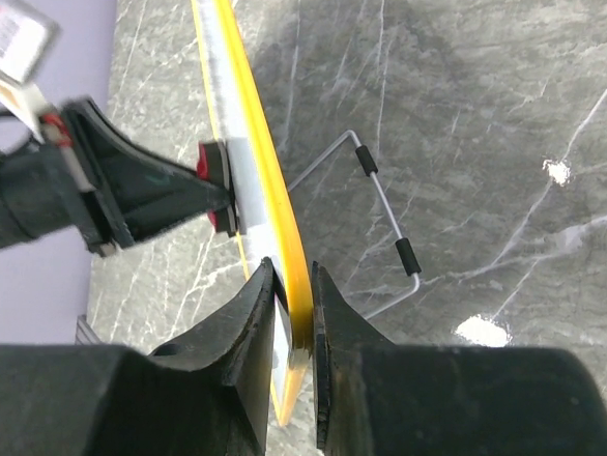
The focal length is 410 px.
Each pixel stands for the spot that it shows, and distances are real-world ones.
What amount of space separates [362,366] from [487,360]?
1.0 centimetres

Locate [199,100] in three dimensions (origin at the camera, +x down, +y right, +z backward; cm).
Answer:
(-16.2, -13.2, -51.4)

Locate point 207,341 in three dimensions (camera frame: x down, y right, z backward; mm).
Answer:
(22, -19, -80)

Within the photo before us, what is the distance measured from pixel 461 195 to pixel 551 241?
0.07 meters

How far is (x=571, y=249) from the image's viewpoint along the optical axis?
241mm

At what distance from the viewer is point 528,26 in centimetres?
25.4

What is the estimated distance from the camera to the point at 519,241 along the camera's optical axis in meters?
0.26

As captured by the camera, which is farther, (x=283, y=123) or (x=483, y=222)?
(x=283, y=123)

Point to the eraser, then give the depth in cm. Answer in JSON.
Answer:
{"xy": [210, 173], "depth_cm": 30.7}

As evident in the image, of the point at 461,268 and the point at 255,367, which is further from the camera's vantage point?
the point at 461,268

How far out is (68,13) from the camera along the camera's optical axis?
0.66m

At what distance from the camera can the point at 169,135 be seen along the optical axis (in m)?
0.57

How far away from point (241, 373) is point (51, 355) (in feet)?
0.14

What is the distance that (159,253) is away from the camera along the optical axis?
59.8 cm

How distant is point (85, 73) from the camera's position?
0.71 m

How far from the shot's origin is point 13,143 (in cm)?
66.8

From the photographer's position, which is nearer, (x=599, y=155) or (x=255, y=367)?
(x=255, y=367)

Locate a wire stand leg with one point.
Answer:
[408,256]

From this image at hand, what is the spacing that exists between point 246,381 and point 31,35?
0.771 feet
